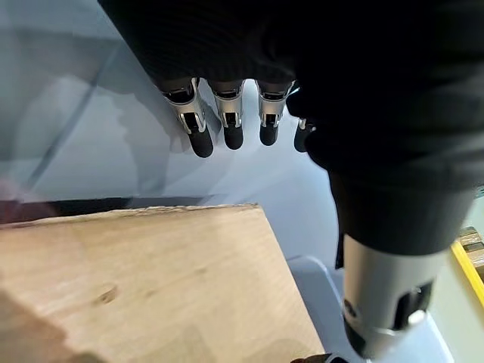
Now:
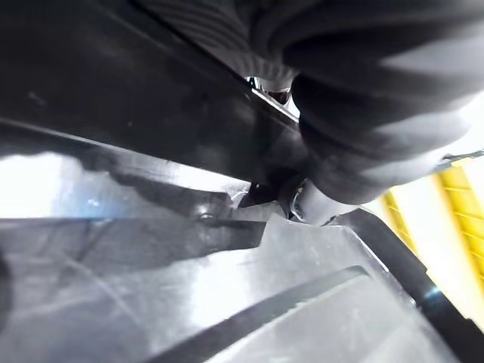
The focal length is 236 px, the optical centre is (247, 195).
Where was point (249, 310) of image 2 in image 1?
out of view
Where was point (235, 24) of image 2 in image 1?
moved
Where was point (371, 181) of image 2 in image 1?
moved
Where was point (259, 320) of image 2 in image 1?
out of view
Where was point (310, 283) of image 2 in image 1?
out of view
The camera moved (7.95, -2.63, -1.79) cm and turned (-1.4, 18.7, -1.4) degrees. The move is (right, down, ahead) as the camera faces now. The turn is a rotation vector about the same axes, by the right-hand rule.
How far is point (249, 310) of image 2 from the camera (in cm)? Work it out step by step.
Same point in image 1: out of view, so can't triangulate
Depth ≈ 11.3 cm
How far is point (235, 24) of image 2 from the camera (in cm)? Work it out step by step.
Same point in image 1: it moved, so can't triangulate
Depth ≈ 7.6 cm
